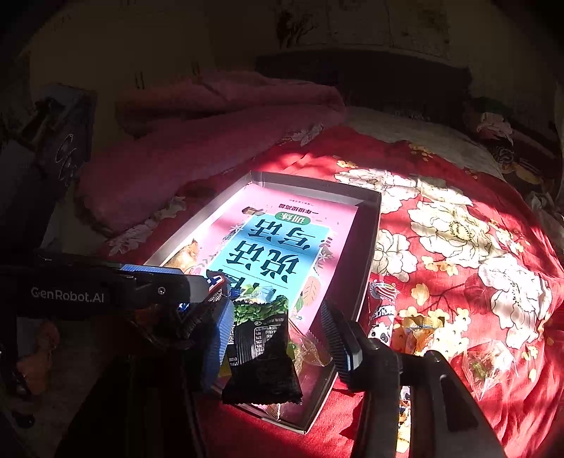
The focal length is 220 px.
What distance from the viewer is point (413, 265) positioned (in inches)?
8.04

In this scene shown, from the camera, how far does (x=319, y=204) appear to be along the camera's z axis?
0.31 metres

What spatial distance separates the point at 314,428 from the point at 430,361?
0.363 ft

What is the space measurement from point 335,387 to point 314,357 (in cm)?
3.1

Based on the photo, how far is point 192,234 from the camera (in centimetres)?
27.1

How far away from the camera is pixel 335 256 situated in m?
0.23

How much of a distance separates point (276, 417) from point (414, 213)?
30.6 centimetres

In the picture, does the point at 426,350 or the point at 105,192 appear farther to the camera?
the point at 105,192

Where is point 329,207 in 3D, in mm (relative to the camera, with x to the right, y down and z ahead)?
(72, -56, 300)

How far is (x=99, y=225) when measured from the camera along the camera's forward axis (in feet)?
1.02

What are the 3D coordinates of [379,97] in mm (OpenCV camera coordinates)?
(861, -1276, 1376)

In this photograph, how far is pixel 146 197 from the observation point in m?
0.34

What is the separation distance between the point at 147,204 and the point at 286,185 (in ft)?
0.86

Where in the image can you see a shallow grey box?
(370, 226)

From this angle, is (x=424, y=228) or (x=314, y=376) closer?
(x=314, y=376)

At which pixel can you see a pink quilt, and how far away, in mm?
[197,148], 396 mm

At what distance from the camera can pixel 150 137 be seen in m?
0.42

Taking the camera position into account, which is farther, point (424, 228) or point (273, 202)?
point (273, 202)

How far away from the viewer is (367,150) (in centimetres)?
48.1
